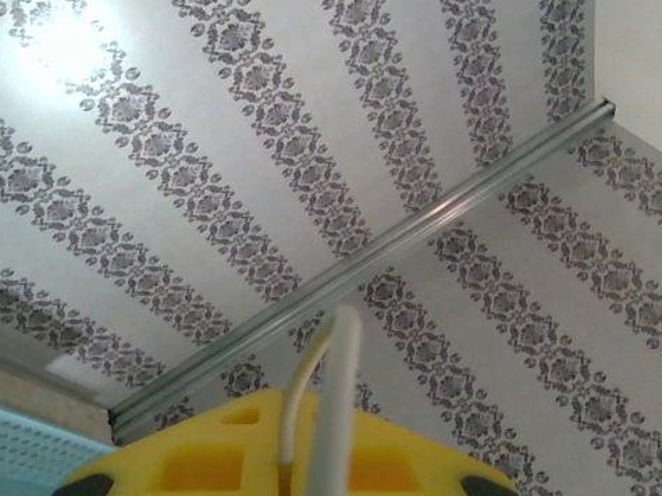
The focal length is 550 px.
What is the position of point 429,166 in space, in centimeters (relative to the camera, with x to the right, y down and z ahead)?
(14.7, -12.5, 84.1)

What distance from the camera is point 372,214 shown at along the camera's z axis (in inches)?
33.84

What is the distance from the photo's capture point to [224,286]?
0.82 m

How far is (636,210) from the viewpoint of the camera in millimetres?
819

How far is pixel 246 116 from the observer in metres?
0.63

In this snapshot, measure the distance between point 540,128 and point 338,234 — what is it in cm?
37.0

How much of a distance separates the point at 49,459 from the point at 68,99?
401mm

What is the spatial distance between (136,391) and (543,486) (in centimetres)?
61.5

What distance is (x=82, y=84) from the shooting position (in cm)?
50.7

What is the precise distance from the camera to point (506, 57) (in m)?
0.76

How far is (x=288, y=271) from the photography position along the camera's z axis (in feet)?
2.83

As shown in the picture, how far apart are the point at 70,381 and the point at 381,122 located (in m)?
0.60

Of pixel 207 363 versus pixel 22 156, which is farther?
pixel 207 363

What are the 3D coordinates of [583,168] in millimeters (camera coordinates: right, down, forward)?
(390, -124, 878)

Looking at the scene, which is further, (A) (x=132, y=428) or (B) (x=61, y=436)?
(A) (x=132, y=428)

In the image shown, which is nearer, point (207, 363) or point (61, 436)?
point (61, 436)

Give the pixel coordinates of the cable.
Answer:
(326,424)

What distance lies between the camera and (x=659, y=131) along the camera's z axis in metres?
0.83
